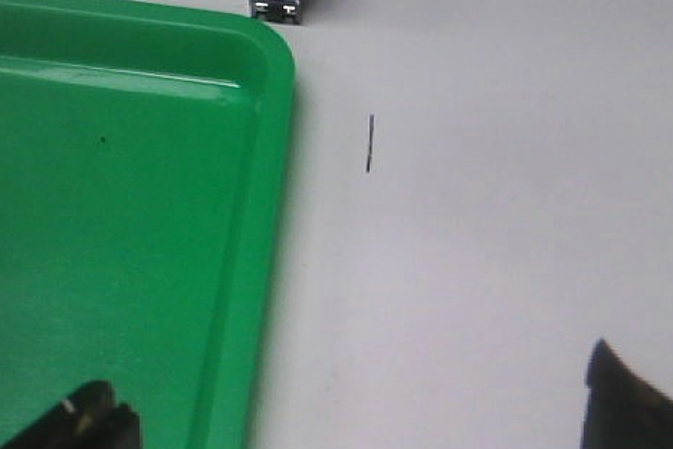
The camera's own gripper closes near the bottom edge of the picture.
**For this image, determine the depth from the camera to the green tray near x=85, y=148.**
Approximately 36.1 cm.

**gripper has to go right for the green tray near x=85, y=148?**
no

